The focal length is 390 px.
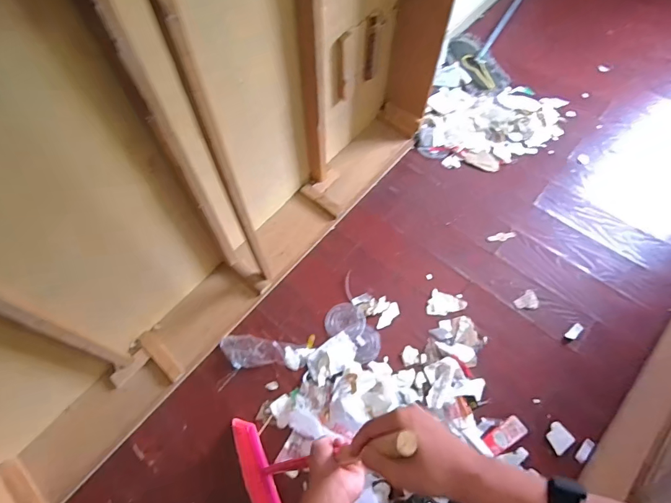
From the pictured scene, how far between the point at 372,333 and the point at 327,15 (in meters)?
0.978

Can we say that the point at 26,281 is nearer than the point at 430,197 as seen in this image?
Yes

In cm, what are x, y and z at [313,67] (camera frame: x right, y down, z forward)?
(-6.7, -54.3, 115.7)

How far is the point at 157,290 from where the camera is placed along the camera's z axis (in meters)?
1.285

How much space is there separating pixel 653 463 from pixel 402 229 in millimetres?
959

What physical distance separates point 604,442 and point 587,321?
1.232 ft

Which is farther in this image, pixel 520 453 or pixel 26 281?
pixel 520 453

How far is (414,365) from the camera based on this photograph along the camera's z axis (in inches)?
51.98

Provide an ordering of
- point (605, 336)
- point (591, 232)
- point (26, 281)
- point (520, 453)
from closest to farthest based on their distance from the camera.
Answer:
point (26, 281), point (520, 453), point (605, 336), point (591, 232)

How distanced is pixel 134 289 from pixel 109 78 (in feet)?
2.258

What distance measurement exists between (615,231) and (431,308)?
0.760 metres

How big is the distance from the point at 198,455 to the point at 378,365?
0.635 metres

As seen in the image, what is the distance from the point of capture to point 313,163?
5.023ft

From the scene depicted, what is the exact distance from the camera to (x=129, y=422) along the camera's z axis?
1410mm

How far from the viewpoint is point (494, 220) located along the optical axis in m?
1.583

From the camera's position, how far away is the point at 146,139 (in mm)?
865

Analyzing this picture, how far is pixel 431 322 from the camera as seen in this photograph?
4.552ft

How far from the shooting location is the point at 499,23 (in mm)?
2046

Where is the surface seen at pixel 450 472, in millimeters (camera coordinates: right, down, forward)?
(98, 192, 350)

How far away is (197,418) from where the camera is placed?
4.069ft

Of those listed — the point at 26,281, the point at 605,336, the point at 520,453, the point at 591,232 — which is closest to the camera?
the point at 26,281

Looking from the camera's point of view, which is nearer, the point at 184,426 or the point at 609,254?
the point at 184,426

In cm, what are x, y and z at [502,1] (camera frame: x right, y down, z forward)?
(86.8, -131.3, 214.1)
